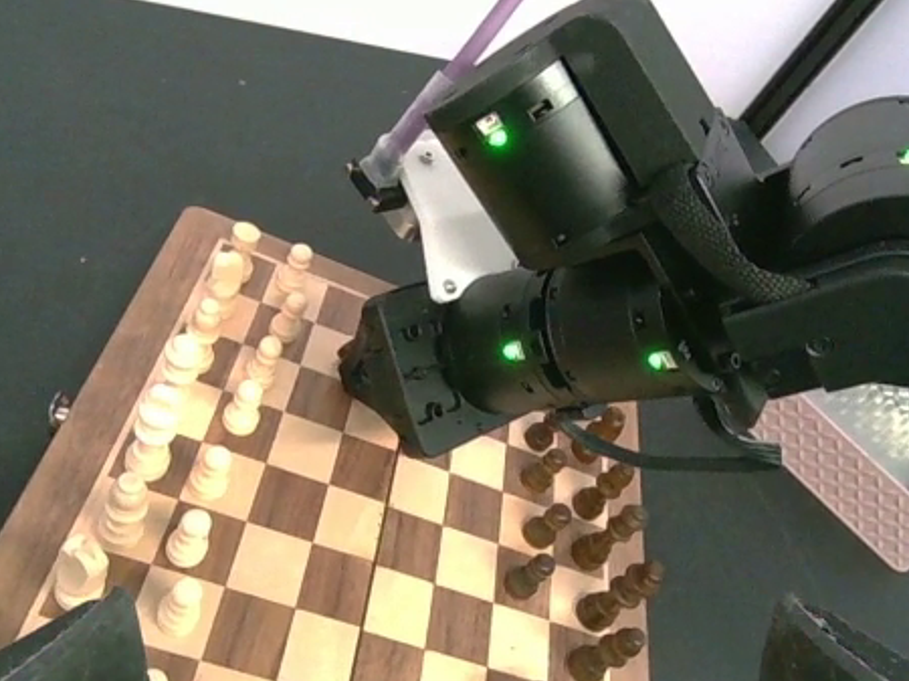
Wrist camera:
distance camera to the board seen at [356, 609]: 332 mm
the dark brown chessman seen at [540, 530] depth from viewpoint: 387 mm
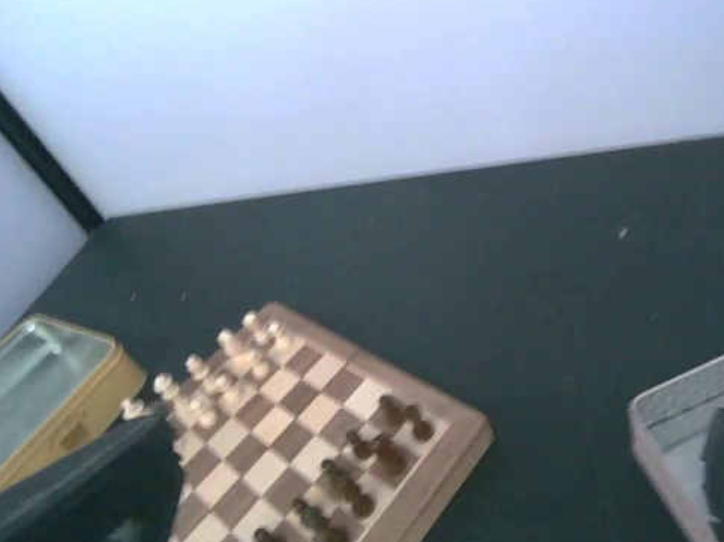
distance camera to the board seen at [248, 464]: 471 mm
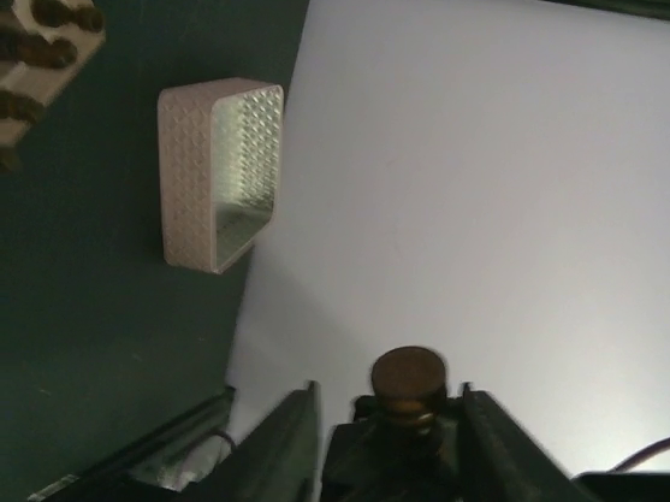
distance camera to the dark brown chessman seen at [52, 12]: 243 mm
